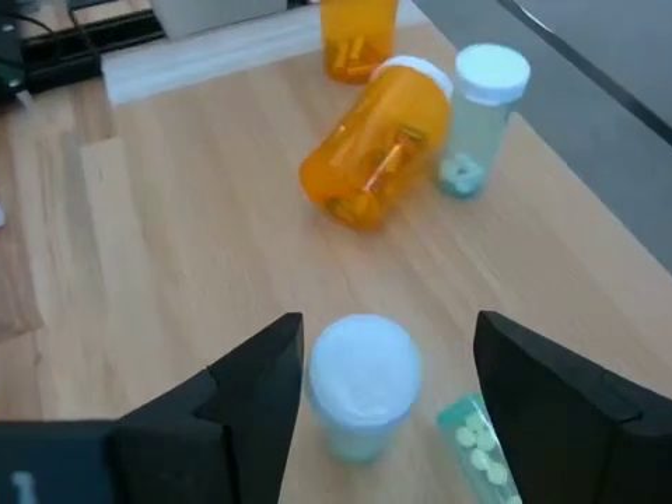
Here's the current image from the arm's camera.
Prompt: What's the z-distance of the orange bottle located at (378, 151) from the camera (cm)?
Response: 18.5 cm

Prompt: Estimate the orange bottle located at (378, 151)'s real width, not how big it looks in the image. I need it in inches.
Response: 1.7 in

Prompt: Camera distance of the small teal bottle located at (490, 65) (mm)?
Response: 161 mm

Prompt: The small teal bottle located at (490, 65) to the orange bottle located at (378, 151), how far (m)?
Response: 0.052 m

